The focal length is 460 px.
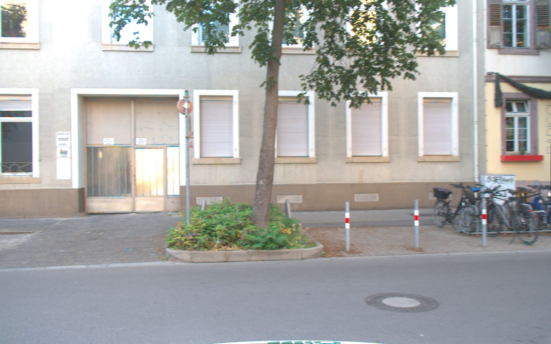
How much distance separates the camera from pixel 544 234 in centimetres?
1101

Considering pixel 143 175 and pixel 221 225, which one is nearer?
pixel 221 225

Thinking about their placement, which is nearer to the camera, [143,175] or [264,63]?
[264,63]

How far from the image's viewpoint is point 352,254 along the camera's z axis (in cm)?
890

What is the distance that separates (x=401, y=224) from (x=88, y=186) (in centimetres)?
992

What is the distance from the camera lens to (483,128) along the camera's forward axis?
16103 millimetres

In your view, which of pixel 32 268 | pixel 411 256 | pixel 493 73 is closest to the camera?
pixel 32 268

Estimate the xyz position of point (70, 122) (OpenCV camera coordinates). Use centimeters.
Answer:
(-653, -139, 1442)

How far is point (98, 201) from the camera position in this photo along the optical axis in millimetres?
15095

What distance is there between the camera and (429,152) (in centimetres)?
1604

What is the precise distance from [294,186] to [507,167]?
24.9 feet

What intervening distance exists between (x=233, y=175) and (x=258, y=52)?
6.43 metres

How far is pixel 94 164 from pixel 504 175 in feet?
45.1

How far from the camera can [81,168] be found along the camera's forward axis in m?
14.6

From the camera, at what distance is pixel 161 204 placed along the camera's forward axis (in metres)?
15.3

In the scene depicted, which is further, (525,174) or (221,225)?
(525,174)

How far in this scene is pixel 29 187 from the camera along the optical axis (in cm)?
1427

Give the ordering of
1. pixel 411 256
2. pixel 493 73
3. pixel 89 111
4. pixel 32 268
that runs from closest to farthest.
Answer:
1. pixel 32 268
2. pixel 411 256
3. pixel 89 111
4. pixel 493 73

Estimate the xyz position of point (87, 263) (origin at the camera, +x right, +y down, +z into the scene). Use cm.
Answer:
(-349, 164, 841)

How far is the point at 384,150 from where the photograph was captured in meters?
15.7

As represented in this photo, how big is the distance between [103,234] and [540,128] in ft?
48.4

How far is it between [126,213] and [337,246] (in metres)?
8.65

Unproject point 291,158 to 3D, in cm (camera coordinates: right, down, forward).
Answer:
(36, -35, 1525)
